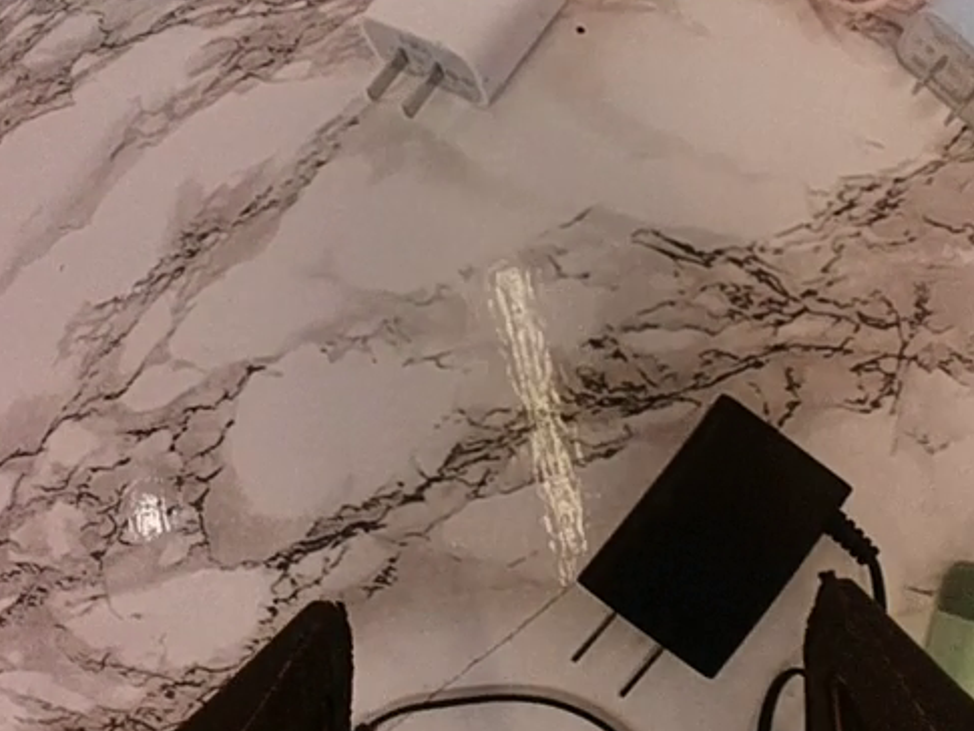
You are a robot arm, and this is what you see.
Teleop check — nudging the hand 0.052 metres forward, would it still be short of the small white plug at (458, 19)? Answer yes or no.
yes
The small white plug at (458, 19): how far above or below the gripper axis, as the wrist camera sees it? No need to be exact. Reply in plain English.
The gripper's vertical error to the small white plug at (458, 19), expressed in its own frame, is 0.08 metres up.
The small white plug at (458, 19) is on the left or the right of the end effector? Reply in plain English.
Aligning the TCP with the small white plug at (458, 19) requires a shift to the left.
